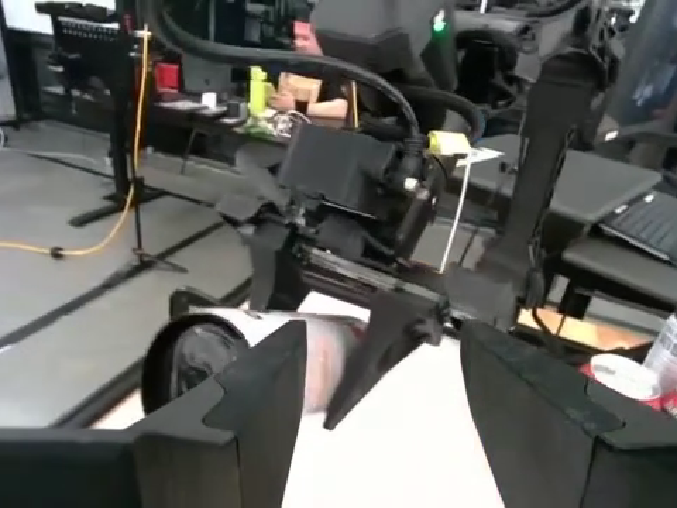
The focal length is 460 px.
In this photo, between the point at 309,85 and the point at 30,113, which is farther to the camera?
the point at 30,113

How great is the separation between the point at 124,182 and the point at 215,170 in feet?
3.291

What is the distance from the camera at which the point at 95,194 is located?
3.052m

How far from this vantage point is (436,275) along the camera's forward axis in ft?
0.805

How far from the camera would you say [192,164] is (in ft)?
12.306

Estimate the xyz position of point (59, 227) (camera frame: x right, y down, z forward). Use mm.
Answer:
(-1584, -148, 2580)

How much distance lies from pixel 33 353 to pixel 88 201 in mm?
1522

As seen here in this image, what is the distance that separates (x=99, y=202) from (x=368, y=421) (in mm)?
2949

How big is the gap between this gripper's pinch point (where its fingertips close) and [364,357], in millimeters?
126

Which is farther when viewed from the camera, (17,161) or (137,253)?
(17,161)

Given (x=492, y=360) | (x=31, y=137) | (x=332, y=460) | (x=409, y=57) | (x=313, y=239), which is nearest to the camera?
(x=492, y=360)

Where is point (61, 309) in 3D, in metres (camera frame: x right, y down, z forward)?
(-1.189, 0.239, 1.942)

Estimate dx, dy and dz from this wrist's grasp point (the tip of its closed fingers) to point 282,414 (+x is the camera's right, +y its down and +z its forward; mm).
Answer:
(-20, 8, -30)

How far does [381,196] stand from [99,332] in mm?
1934

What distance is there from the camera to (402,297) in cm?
23.7

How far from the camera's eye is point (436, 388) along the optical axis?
0.580 metres

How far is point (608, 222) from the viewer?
0.924m

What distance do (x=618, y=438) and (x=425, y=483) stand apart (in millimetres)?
453

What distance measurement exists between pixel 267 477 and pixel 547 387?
46mm

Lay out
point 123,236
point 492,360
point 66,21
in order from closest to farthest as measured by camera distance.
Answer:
point 492,360
point 66,21
point 123,236

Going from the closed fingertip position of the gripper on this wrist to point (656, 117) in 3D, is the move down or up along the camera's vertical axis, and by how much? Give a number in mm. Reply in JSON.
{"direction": "up", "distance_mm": 316}

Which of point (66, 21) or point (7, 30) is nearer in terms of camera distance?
point (66, 21)

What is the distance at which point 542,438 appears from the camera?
0.071 m

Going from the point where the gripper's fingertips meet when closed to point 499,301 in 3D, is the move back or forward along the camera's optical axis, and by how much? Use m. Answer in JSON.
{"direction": "forward", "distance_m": 0.129}

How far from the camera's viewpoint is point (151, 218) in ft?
9.263

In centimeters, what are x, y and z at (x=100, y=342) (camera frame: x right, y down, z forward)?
(-94.0, 34.9, 179.3)

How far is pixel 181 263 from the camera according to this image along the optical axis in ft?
7.914
